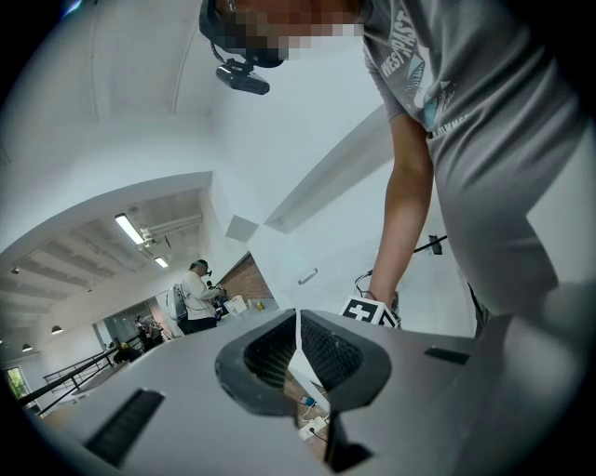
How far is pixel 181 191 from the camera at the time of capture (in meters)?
0.995

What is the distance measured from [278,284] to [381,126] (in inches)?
51.15

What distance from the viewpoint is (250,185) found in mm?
976

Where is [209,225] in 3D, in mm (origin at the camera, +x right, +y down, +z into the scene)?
(-1660, -255, 2357)

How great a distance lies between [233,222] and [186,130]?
3.562ft

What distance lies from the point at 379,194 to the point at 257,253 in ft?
3.474

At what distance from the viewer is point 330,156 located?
570 millimetres

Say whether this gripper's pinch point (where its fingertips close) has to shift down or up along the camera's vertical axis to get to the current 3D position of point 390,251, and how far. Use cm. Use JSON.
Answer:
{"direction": "up", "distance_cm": 3.2}

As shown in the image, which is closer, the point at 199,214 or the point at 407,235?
the point at 407,235

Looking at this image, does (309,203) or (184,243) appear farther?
(184,243)

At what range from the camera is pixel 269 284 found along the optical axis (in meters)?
1.310

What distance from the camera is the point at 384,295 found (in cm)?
21.4

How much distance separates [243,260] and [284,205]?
127.4 centimetres

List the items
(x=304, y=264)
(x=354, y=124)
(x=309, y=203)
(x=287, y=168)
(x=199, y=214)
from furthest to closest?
(x=199, y=214)
(x=304, y=264)
(x=309, y=203)
(x=287, y=168)
(x=354, y=124)

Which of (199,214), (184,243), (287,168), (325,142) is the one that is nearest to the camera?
(325,142)

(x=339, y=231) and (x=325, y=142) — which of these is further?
(x=339, y=231)

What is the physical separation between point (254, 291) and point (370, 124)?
220.7cm

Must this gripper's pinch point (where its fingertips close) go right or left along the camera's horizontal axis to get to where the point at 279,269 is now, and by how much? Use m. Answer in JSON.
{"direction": "left", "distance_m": 0.168}

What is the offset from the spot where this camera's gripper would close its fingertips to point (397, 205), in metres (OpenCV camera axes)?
(0.165, -0.112, 0.105)

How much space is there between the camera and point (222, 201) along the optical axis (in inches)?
39.76

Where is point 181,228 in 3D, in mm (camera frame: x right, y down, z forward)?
(-2709, -251, 2669)

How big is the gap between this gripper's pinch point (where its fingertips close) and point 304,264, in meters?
1.000

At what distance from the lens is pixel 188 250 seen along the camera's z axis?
3940 mm

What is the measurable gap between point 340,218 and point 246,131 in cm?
88.2

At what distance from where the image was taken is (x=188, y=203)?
2391 mm

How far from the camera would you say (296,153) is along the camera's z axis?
0.631 m

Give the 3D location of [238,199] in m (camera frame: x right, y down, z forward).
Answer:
(-0.448, -0.296, 0.977)
